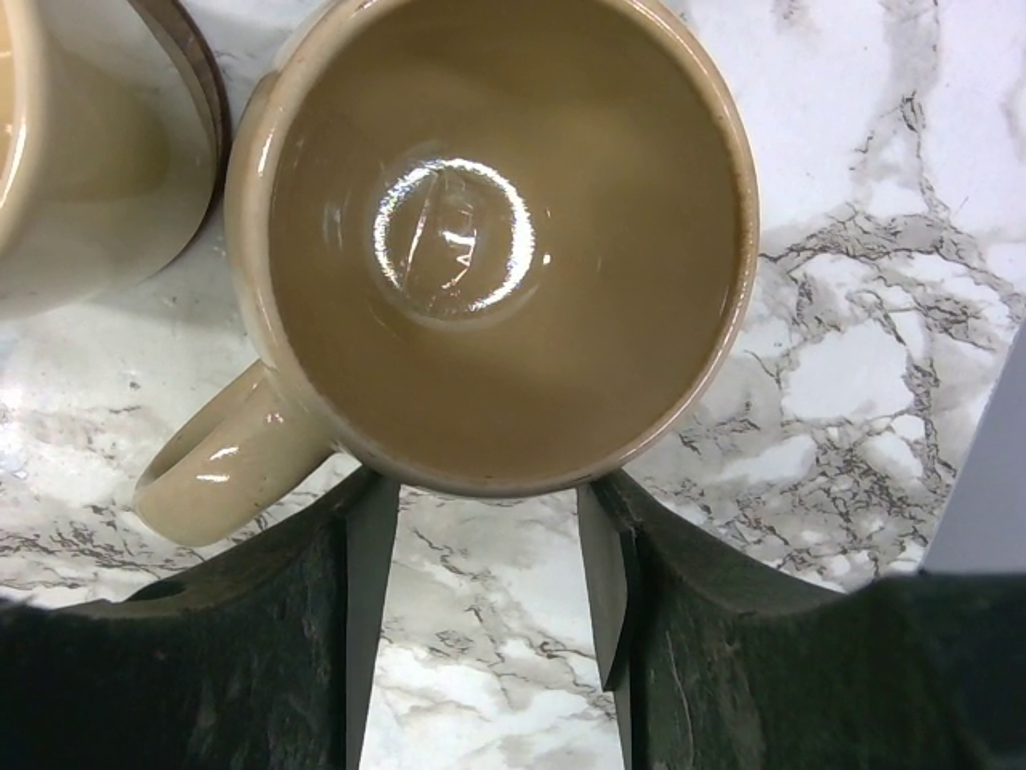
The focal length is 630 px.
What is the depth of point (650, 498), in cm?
11.3
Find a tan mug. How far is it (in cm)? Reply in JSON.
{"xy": [492, 207], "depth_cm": 14.8}
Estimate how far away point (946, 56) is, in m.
0.214
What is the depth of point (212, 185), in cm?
16.6
